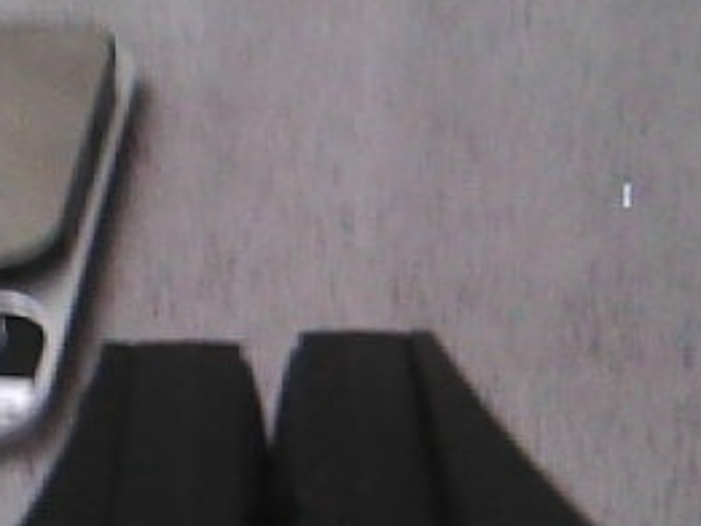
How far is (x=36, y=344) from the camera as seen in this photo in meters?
0.410

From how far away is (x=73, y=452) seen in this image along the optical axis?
0.094m

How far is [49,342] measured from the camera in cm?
41.2

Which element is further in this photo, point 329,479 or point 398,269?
point 398,269

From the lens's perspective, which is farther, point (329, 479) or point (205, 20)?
point (205, 20)

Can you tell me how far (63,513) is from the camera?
8.7cm

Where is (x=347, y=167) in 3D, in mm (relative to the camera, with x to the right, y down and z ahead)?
(-1, -37, 516)

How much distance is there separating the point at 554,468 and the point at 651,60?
232mm

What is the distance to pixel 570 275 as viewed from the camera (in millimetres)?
480

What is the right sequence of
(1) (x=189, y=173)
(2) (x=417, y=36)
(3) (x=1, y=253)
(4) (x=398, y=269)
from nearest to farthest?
(3) (x=1, y=253) → (4) (x=398, y=269) → (1) (x=189, y=173) → (2) (x=417, y=36)

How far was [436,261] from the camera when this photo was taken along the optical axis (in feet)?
1.575

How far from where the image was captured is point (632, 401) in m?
0.439

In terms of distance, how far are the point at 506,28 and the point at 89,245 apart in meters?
0.237

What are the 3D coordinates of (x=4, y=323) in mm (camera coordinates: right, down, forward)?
(-109, 19, 416)

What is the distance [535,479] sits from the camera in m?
0.092

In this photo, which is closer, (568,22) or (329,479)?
(329,479)

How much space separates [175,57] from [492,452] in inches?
19.17

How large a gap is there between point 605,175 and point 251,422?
43.6cm

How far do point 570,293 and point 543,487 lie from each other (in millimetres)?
387

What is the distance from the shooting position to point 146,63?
560 mm

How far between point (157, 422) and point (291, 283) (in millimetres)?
369

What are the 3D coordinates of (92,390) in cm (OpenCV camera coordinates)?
(-2.0, 1.0, 10.2)

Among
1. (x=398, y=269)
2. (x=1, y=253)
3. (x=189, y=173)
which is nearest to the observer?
(x=1, y=253)
